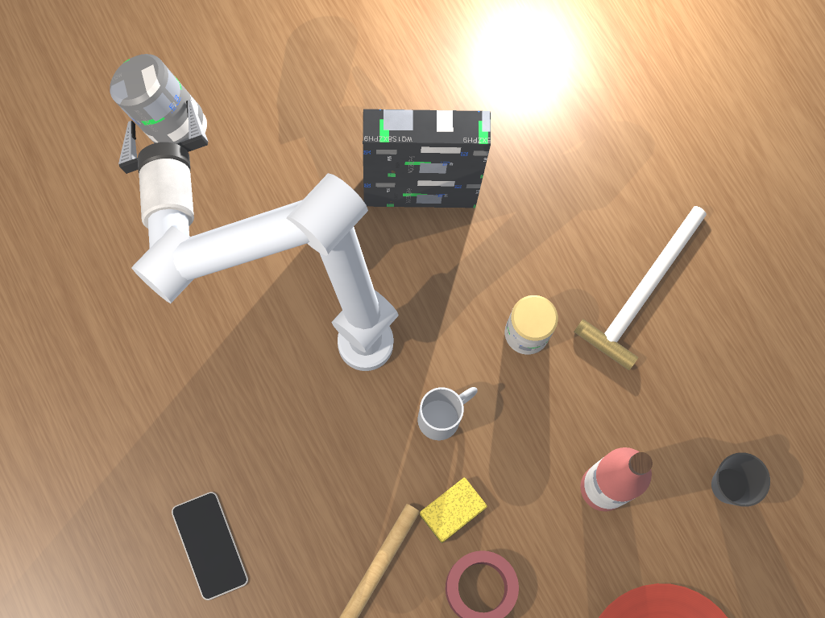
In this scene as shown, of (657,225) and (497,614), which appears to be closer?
(497,614)

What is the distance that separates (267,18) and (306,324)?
55.6 cm

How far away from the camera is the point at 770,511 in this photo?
2085 mm

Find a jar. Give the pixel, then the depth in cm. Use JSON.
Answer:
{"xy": [154, 99], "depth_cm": 175.8}

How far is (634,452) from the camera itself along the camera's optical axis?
6.213 ft

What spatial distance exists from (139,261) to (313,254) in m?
0.527

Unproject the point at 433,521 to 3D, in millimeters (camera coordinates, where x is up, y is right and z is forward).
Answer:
(-332, 33, 2030)

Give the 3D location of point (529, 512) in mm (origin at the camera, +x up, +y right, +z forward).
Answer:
(-326, 187, 2073)

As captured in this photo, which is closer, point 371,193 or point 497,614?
point 497,614

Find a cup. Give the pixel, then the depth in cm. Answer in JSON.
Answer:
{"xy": [741, 480], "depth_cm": 209.2}

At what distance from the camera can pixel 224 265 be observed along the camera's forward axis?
5.426ft

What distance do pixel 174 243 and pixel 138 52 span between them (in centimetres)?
70.3

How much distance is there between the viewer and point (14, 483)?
6.758 feet

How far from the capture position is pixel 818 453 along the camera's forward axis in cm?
211.1

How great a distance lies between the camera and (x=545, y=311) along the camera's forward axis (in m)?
2.042

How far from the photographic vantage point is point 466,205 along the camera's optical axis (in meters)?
2.185

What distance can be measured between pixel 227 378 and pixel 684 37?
994 millimetres

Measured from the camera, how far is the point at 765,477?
6.641 ft
